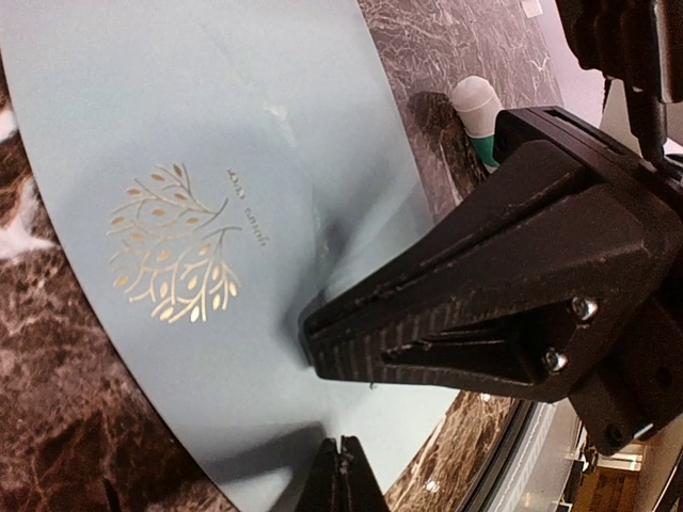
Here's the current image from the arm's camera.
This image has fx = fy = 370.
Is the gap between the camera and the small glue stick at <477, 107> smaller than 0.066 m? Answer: no
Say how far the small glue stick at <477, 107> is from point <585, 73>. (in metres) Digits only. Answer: 0.521
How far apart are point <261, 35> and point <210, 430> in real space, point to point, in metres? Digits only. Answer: 0.097
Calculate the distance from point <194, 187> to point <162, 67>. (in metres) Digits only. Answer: 0.028
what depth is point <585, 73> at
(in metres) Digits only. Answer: 0.444
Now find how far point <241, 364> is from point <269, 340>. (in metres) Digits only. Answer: 0.009
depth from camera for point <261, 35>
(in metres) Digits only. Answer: 0.082
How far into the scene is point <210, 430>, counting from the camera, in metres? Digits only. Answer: 0.072
